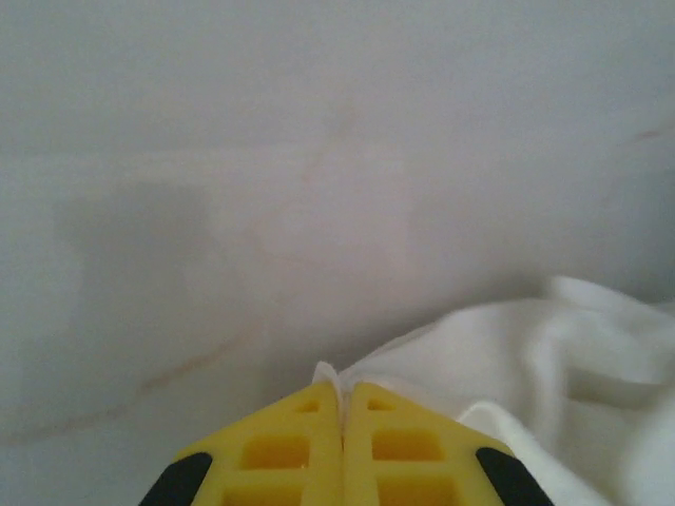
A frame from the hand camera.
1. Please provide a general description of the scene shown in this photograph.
The view looks past a pair of yellow gripper fingers, which are closed at the bottom of the frame, with a crumpled white fabric at and beside their tips. Behind them is a pale, greyish-white surface marked with faint brownish streaks and soft shadows. The image is slightly blurred and no other distinct objects are apparent.
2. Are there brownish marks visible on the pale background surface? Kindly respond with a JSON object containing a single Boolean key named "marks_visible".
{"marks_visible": true}
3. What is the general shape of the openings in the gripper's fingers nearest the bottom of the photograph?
Roughly rectangular, with rounded corners.
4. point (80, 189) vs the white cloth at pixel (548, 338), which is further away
white cloth at pixel (548, 338)
